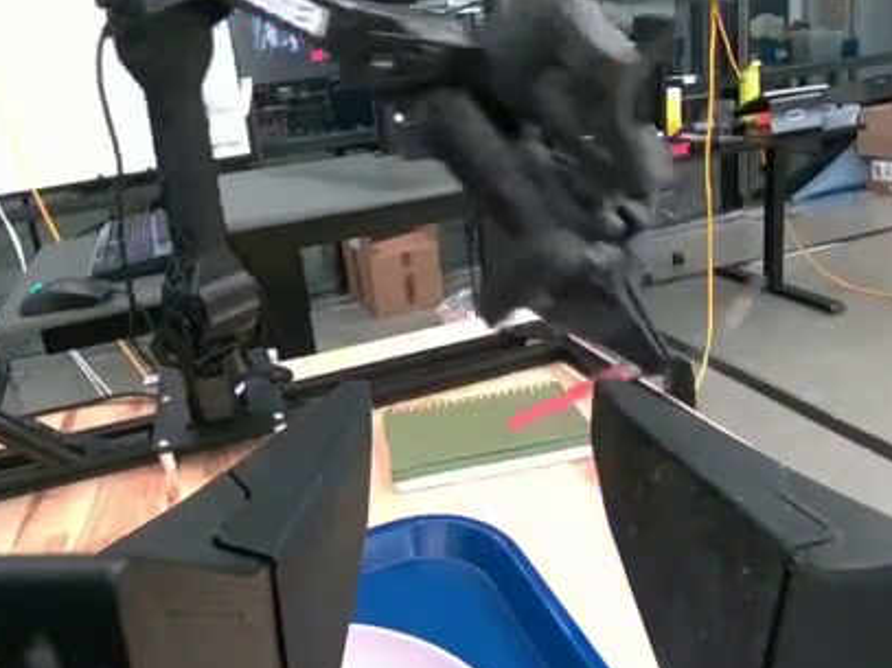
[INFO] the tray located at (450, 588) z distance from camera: 45.8 centimetres.
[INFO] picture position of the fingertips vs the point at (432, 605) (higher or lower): Higher.
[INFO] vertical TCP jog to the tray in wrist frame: Down 29.0 centimetres.
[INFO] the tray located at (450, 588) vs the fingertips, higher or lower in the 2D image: Lower.
